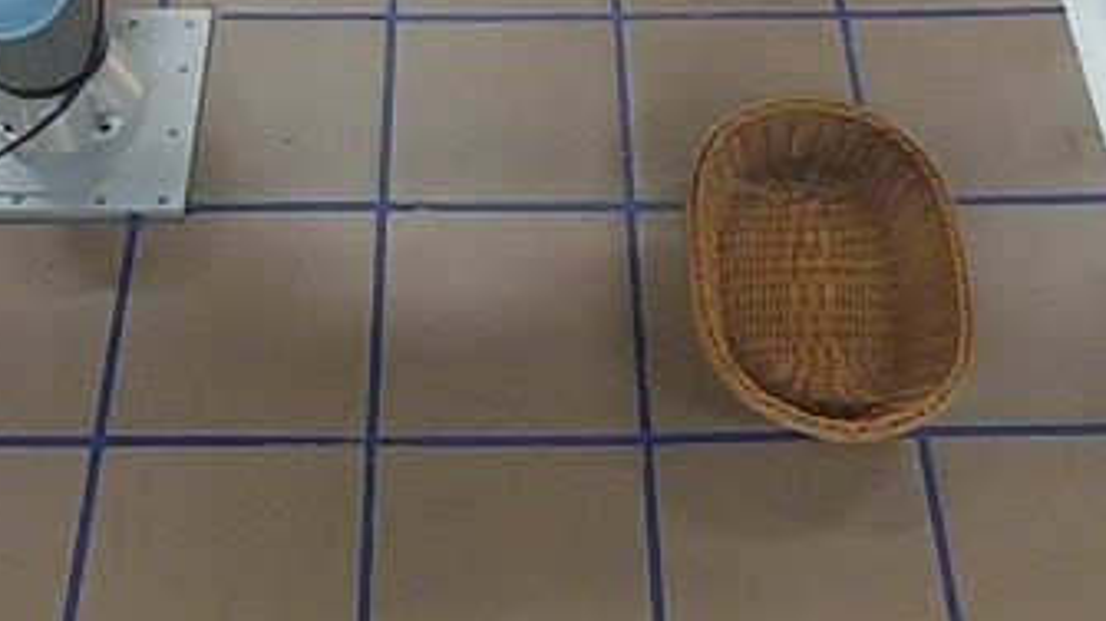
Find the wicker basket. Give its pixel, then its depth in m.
(833, 298), 1.111 m
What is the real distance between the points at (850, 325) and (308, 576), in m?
0.523
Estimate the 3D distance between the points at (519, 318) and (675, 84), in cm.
31.6
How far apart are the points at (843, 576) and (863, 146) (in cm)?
40.4
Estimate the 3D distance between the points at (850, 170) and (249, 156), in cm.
58.9
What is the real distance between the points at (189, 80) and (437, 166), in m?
0.276
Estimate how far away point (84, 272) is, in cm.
115.0
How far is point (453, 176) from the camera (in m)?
1.195
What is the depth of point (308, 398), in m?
1.082
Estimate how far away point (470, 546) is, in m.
1.020
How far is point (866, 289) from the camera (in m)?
1.116
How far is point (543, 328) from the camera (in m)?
1.116
